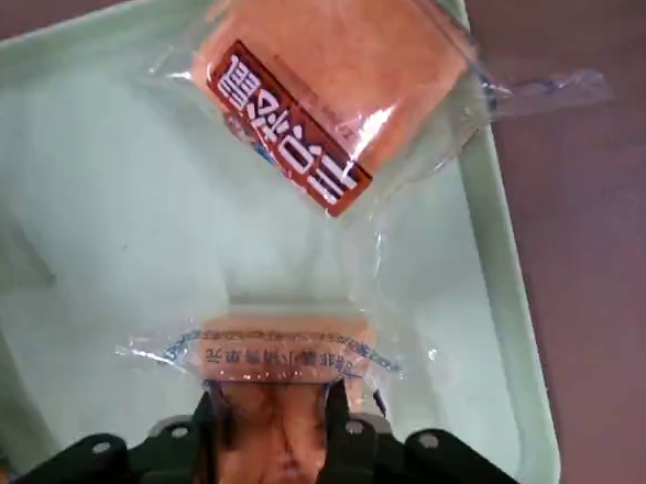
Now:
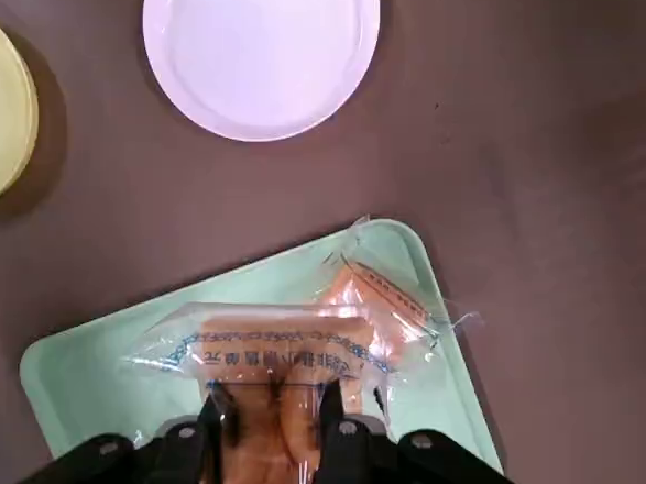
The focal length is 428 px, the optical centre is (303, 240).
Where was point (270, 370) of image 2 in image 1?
moved
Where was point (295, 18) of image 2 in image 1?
out of view
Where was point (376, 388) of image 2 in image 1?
moved
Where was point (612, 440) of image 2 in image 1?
out of view
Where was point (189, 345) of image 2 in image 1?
moved
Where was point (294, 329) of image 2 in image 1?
moved
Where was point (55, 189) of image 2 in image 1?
out of view
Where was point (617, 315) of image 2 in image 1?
out of view
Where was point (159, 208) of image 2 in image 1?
out of view
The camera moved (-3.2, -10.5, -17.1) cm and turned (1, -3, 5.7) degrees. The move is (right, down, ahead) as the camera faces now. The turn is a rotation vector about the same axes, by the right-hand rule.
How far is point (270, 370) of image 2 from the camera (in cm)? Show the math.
Same point in image 1: it moved, so can't triangulate
Depth by eye: about 16.0 cm
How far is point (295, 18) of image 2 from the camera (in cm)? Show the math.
Same point in image 1: out of view, so can't triangulate
Depth by eye: about 33.6 cm
